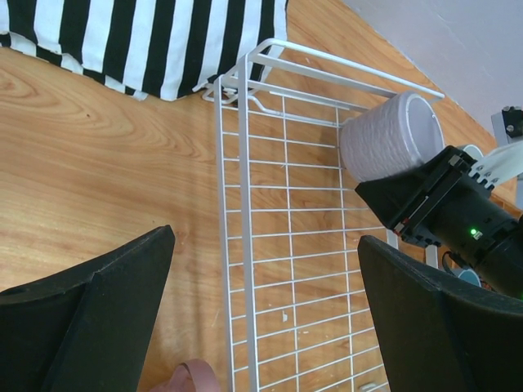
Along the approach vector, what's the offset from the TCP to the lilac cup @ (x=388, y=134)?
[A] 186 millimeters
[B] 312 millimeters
A

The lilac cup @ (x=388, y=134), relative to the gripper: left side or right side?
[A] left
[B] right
B

